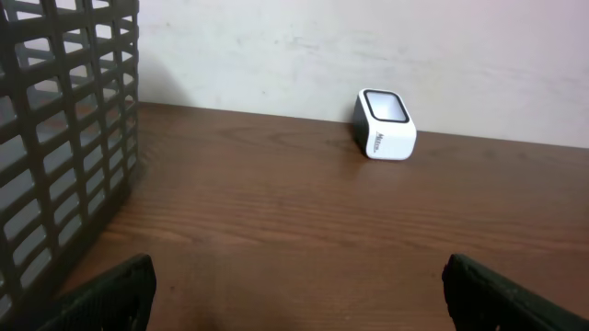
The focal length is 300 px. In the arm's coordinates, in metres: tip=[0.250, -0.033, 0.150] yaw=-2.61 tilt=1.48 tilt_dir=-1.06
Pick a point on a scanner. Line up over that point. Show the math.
Scanner: pixel (385, 124)
Spot straight below the gripper: below the image
Gap right in the image ≈ 0.161 m
Gap up in the image ≈ 0.384 m
Image right, in the arm's axes = (cos(yaw), sin(yaw)) = (cos(-2.61), sin(-2.61)) = (-0.862, -0.507)
Image up, in the arm's axes = (-sin(yaw), cos(yaw)) = (0.507, -0.862)
Move = gap right × image right + gap up × image up = 0.161 × (-0.862, -0.507) + 0.384 × (0.507, -0.862) = (0.056, -0.413) m
Goal = tip + move = (0.250, -0.033) + (0.056, -0.413) = (0.306, -0.446) m
Distance to move = √(0.056² + (-0.413)²) = 0.417 m
Lined up to begin with (within 0.02 m)? 0.417 ≥ 0.02, so no
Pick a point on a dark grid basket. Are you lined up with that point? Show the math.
Dark grid basket: pixel (63, 138)
Spot straight below the gripper: below the image
Gap right in the image ≈ -0.150 m
Gap up in the image ≈ 0.114 m
Image right, in the arm's axes = (cos(yaw), sin(yaw)) = (cos(-2.61), sin(-2.61)) = (-0.862, -0.507)
Image up, in the arm's axes = (-sin(yaw), cos(yaw)) = (0.507, -0.862)
Move = gap right × image right + gap up × image up = -0.150 × (-0.862, -0.507) + 0.114 × (0.507, -0.862) = (0.187, -0.022) m
Goal = tip + move = (0.250, -0.033) + (0.187, -0.022) = (0.437, -0.055) m
Distance to move = √(0.187² + (-0.022)²) = 0.188 m
Lined up (within 0.02 m)? 0.188 ≥ 0.02, so no
